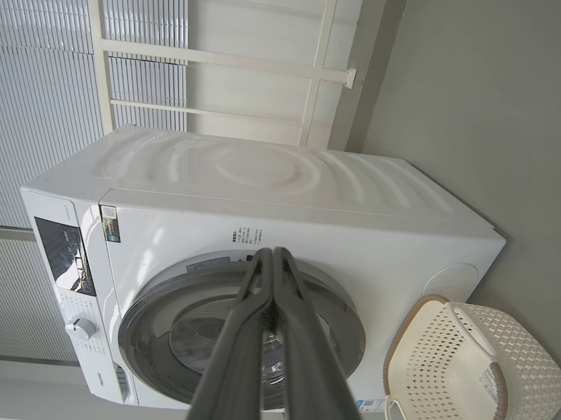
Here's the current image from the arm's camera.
how far is point (x=358, y=111) from point (x=464, y=400) in real life
(A) 20 in
(B) 34 in
(C) 12 in
(B) 34 in

Tell me how far it is between point (x=207, y=46) and point (x=535, y=206).
(A) 42 in
(B) 22 in
(A) 42 in

Any idea how far point (x=69, y=358) is from point (x=415, y=129)?
(A) 48 in
(B) 167 in
(C) 313 in
(D) 89 in
(D) 89 in

Looking at this photo, would you say point (x=207, y=46) is nearer to the camera than point (x=415, y=129)?
(A) Yes
(B) No
(B) No

Work out how far point (x=69, y=358) is from the camera's viewpoint.
(A) 138 in
(B) 68 in
(B) 68 in

